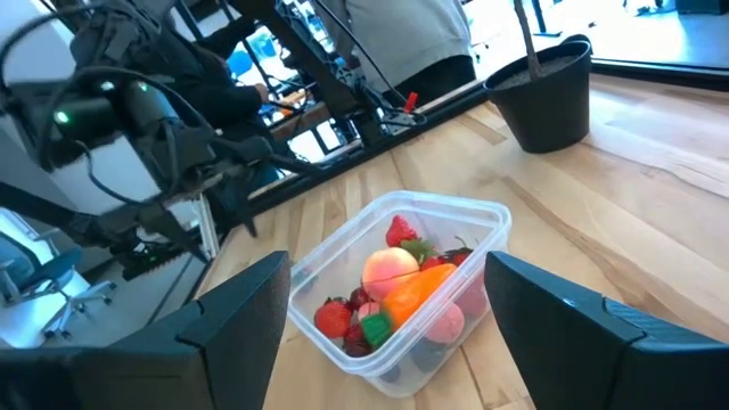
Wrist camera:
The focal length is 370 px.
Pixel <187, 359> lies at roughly 52 mm from the camera.
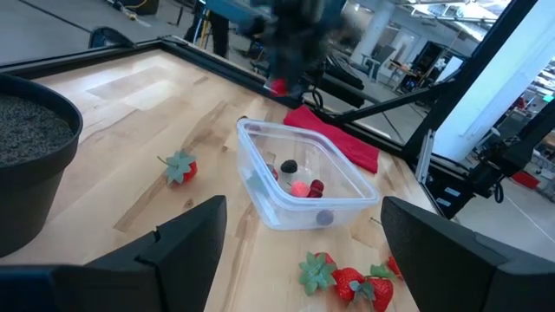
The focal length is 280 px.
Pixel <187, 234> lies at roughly 72 mm from the camera.
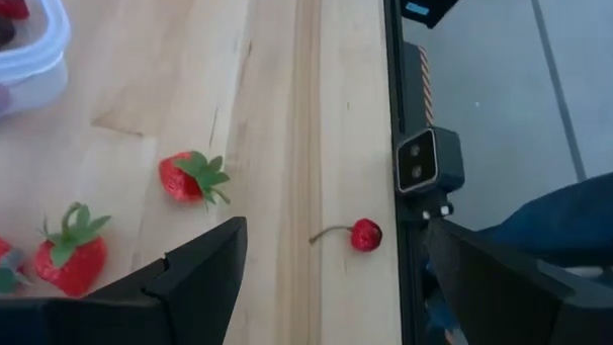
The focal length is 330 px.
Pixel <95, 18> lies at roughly 258 mm from the camera.
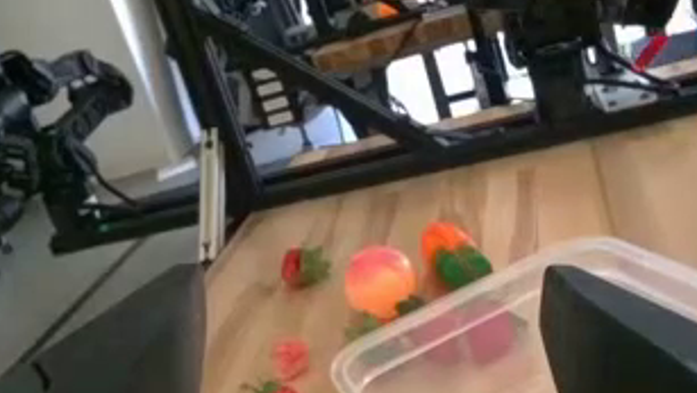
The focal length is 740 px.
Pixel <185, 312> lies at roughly 89 mm from the camera.
